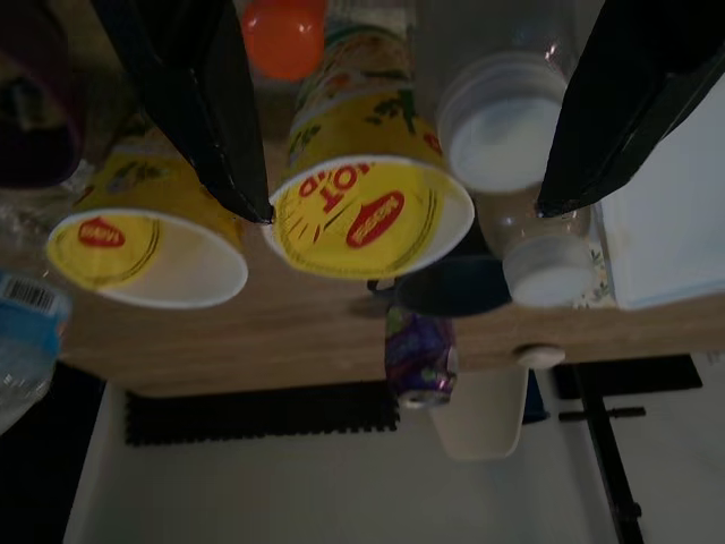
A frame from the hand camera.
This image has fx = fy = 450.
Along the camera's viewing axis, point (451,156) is 14 cm out.
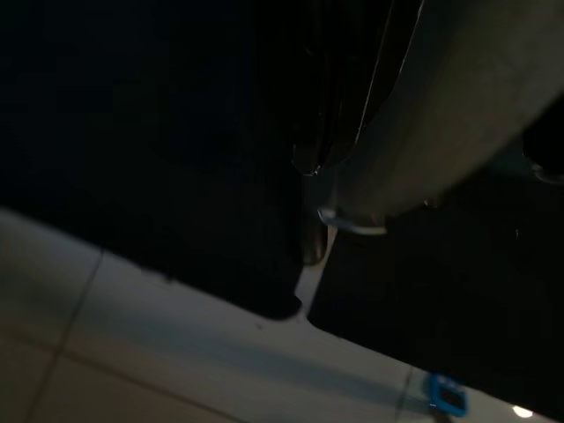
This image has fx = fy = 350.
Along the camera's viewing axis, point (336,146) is 9 cm out.
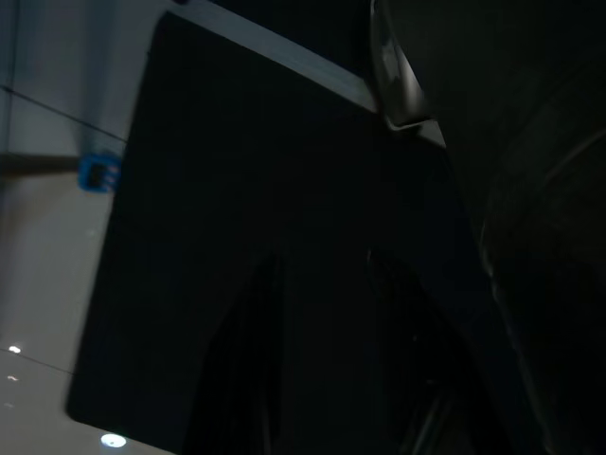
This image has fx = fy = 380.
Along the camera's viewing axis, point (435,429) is 6 cm out.
